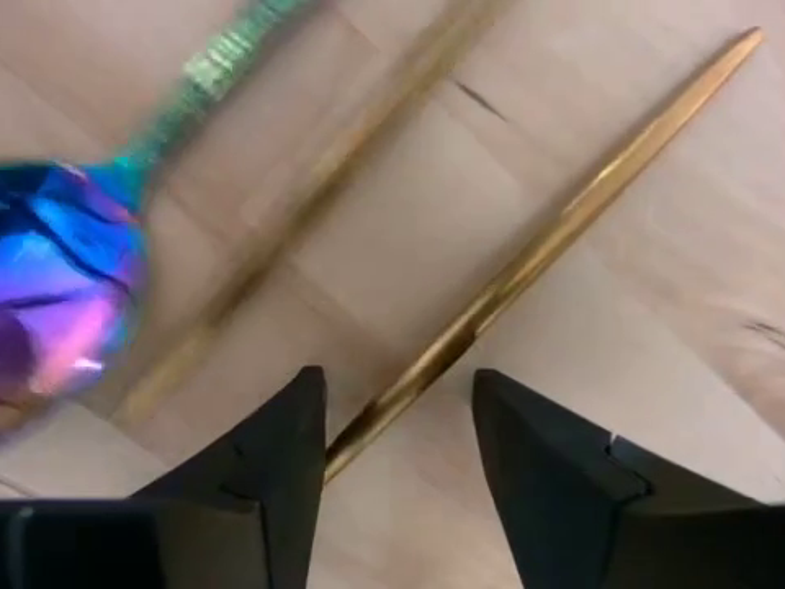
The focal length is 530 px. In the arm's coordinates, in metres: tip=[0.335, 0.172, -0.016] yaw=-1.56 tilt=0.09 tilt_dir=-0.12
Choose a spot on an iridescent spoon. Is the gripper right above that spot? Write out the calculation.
Iridescent spoon: at (38, 287)
Spot straight below the gripper: (411, 387)
Offset right in the picture ≈ -0.065 m
Offset up in the picture ≈ 0.025 m
Picture right, in the arm's axes = (cos(yaw), sin(yaw)) = (cos(-1.56), sin(-1.56)) = (0.011, -1.000)
Picture up, in the arm's axes = (-sin(yaw), cos(yaw)) = (1.000, 0.011)
Move = offset right × picture right + offset up × picture up = -0.065 × (0.011, -1.000) + 0.025 × (1.000, 0.011) = (0.024, 0.065) m
New position = tip + move = (0.335, 0.172) + (0.024, 0.065) = (0.359, 0.237) m
Length of the move = √(0.024² + 0.065²) = 0.069 m
Lined up (within 0.02 m)? 0.069 ≥ 0.02, so no
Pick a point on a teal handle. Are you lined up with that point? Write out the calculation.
Teal handle: at (216, 71)
Spot straight below the gripper: (411, 387)
Offset right in the picture ≈ -0.034 m
Offset up in the picture ≈ 0.059 m
Picture right, in the arm's axes = (cos(yaw), sin(yaw)) = (cos(-1.56), sin(-1.56)) = (0.011, -1.000)
Picture up, in the arm's axes = (-sin(yaw), cos(yaw)) = (1.000, 0.011)
Move = offset right × picture right + offset up × picture up = -0.034 × (0.011, -1.000) + 0.059 × (1.000, 0.011) = (0.059, 0.035) m
New position = tip + move = (0.335, 0.172) + (0.059, 0.035) = (0.394, 0.207) m
Length of the move = √(0.059² + 0.035²) = 0.069 m
Lined up (within 0.02 m)? 0.069 ≥ 0.02, so no
